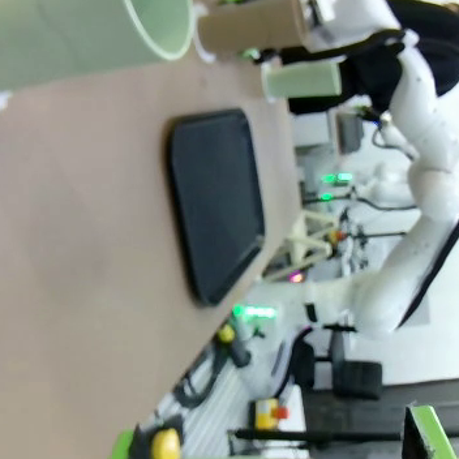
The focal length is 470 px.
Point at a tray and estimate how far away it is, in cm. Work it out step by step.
Pixel: (218, 200)
Edges: (203, 114), (230, 289)
Size in the image = sqrt((230 - 203)^2 + (289 - 114)^2) = 177 px
True size ≈ 26.4 cm
Depth = focal length * true size / size in the image = 470 * 26.4 / 177 = 70.1 cm
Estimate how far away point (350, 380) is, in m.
3.754
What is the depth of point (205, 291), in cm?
63.9
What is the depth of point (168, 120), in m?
0.588
